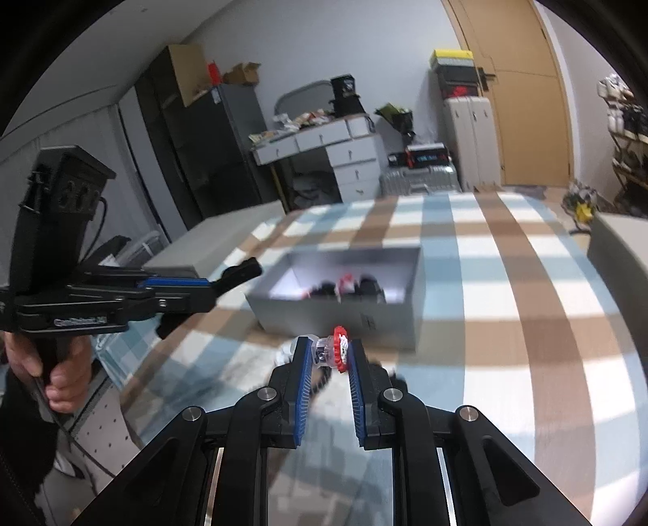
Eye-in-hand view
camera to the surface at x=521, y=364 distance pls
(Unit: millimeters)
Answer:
Approximately 166 mm.
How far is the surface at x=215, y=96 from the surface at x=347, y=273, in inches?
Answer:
That's roughly 83.5 in.
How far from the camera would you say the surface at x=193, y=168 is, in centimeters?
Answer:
About 203.3 cm.
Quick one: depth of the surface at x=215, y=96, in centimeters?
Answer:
146.2 cm from the camera.
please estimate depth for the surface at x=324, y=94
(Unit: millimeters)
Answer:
About 1633 mm.
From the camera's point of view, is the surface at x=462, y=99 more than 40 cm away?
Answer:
Yes
